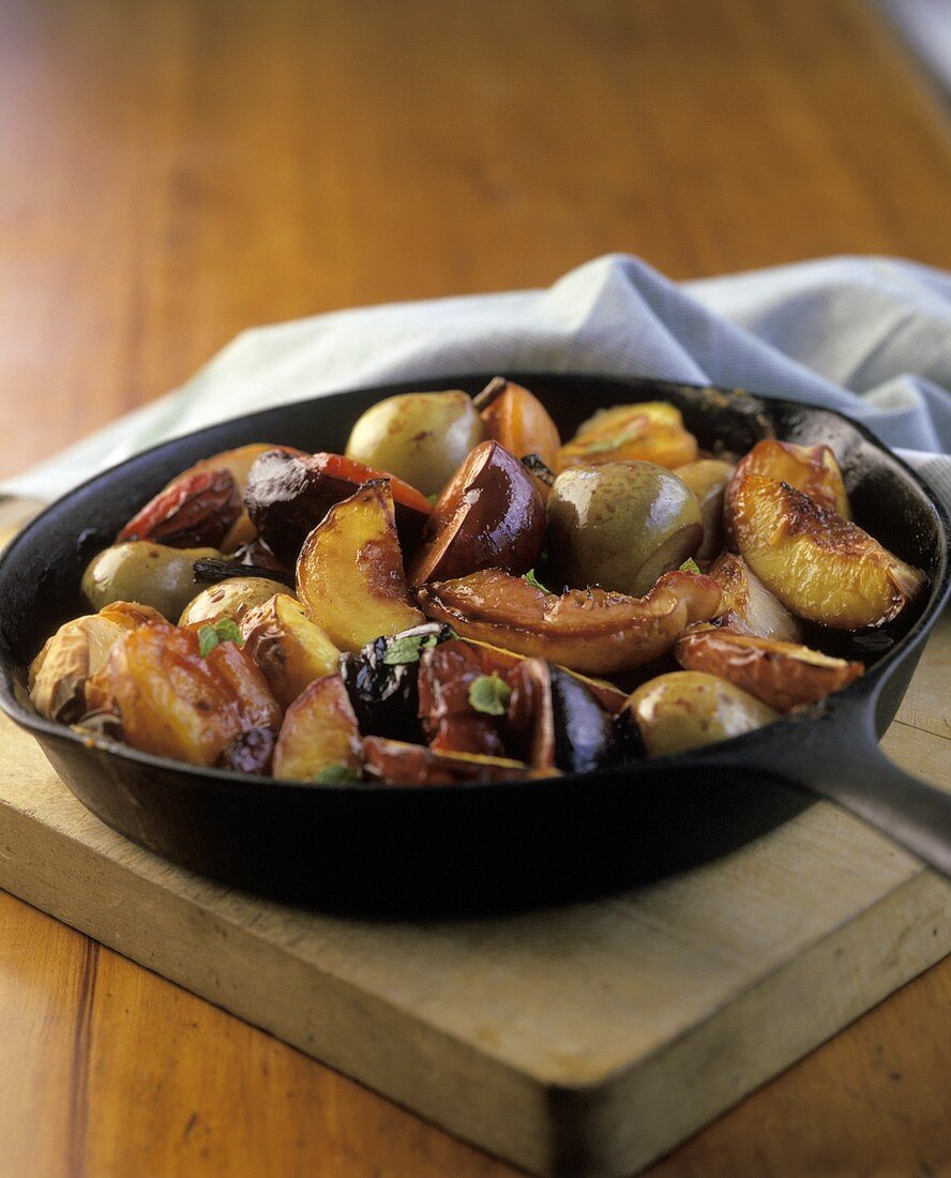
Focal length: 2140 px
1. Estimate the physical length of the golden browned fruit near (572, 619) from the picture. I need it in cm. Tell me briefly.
About 7.6 cm, I think.
